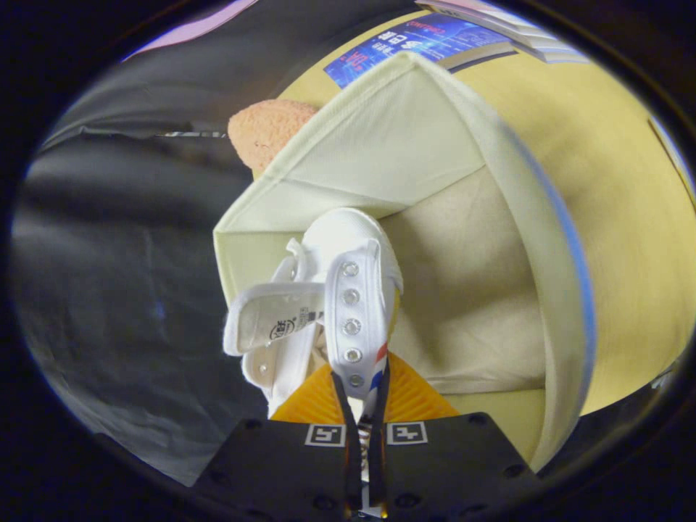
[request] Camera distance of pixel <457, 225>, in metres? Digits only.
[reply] 0.215
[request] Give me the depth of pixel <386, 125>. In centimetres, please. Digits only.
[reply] 9.8
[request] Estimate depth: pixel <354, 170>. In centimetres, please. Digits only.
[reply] 13.4
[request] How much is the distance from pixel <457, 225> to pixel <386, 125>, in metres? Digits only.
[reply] 0.151
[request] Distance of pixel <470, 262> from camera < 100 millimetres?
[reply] No.
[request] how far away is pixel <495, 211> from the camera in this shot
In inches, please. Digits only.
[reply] 7.4
